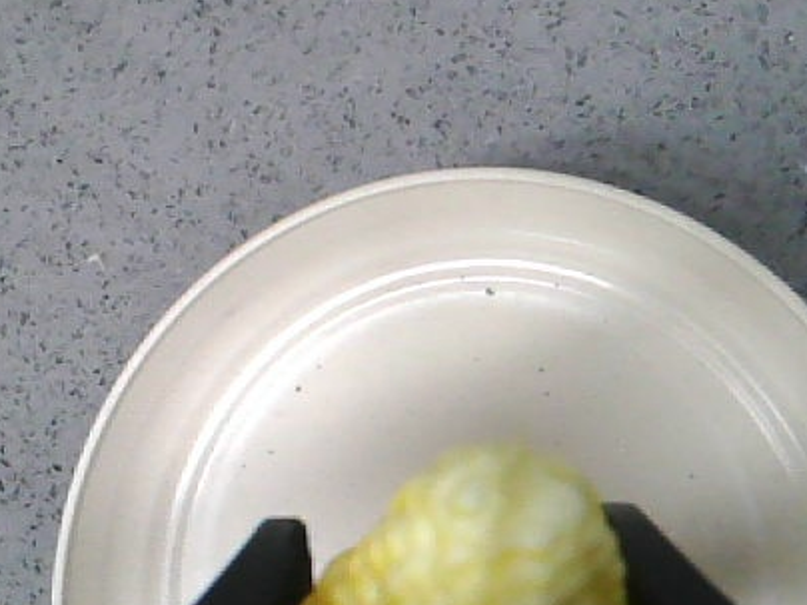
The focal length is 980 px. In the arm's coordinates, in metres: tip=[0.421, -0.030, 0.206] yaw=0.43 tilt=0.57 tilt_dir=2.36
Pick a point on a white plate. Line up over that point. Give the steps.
White plate: pixel (418, 316)
Spot straight below the gripper: (449, 573)
Error right in the image ≈ -0.030 m
Error up in the image ≈ 0.050 m
Image right, in the arm's axes = (cos(yaw), sin(yaw)) = (cos(0.43), sin(0.43)) = (0.909, 0.417)
Image up, in the arm's axes = (-sin(yaw), cos(yaw)) = (-0.417, 0.909)
Move = error right · image right + error up · image up = -0.030 · (0.909, 0.417) + 0.050 · (-0.417, 0.909) = (-0.048, 0.033) m
Target = tip + move = (0.421, -0.030) + (-0.048, 0.033) = (0.373, 0.003) m
Length of the move = √((-0.048)² + 0.033²) = 0.058 m
Lined up already (within 0.02 m)? 0.058 ≥ 0.02, so no
